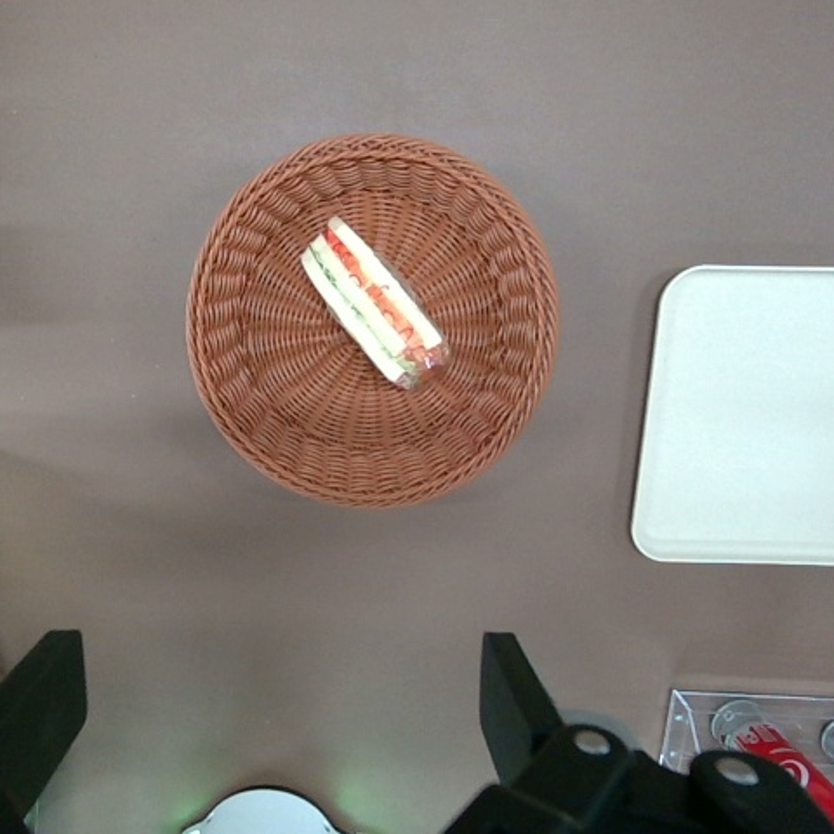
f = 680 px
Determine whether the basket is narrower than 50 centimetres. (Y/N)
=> Y
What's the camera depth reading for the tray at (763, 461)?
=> roughly 59.8 centimetres
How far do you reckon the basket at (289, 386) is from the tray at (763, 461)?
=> roughly 42.7 centimetres
